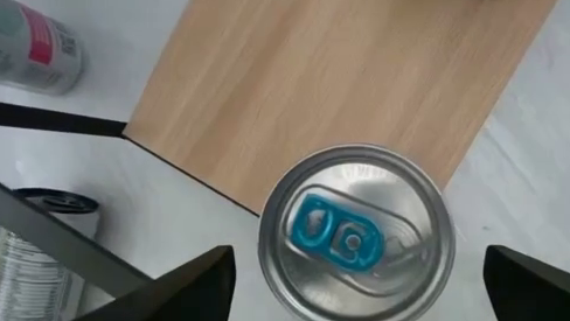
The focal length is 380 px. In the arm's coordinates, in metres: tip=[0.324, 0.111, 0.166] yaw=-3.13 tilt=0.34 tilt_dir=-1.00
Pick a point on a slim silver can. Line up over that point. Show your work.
Slim silver can: at (355, 242)
Spot straight below the gripper: (366, 259)
Gap right in the picture ≈ -0.003 m
Gap up in the picture ≈ 0.006 m
Picture right, in the arm's axes = (cos(yaw), sin(yaw)) = (cos(-3.13), sin(-3.13)) = (-1.000, -0.012)
Picture up, in the arm's axes = (-sin(yaw), cos(yaw)) = (0.012, -1.000)
Move = gap right × picture right + gap up × picture up = -0.003 × (-1.000, -0.012) + 0.006 × (0.012, -1.000) = (0.003, -0.006) m
Target = tip + move = (0.324, 0.111) + (0.003, -0.006) = (0.327, 0.105) m
Distance to move = √(0.003² + (-0.006)²) = 0.007 m
Lined up before moving (within 0.02 m)? 0.007 < 0.02, so yes
